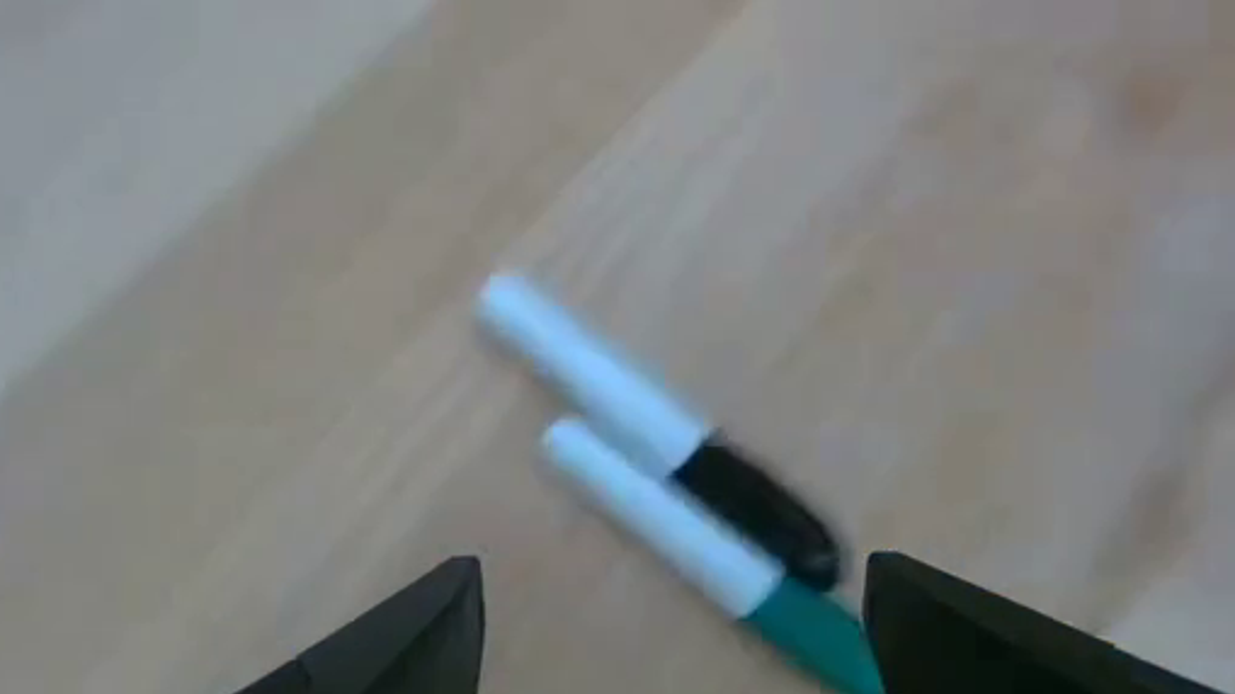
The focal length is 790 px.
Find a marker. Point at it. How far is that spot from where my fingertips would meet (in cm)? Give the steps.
Where the fingertips would meet: at (666, 581), depth ≈ 11.0 cm
Marker: at (670, 440), depth ≈ 15.6 cm
Forward = object depth − fingertip depth = 15.6 − 11.0 = 4.6 cm
Right of the fingertips ≈ 0.5 cm
Down from the fingertips ≈ -2.0 cm
Straight-line distance = √(forward² + right² + down²) = √(4.6² + 0.5² + (-2.0)²) = 5.0 cm
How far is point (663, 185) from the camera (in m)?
0.171
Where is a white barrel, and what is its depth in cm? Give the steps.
Position in the image: (697, 544)
Opposite edges: (551, 425), (765, 597)
Apparent size = √((765 − 551)² + (597 − 425)²) = 275 px
True size ≈ 5.4 cm
Depth = focal length × true size ÷ apparent size = 790 × 5.4 ÷ 275 = 15.5 cm
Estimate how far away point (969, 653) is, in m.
0.080
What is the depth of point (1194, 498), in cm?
17.8
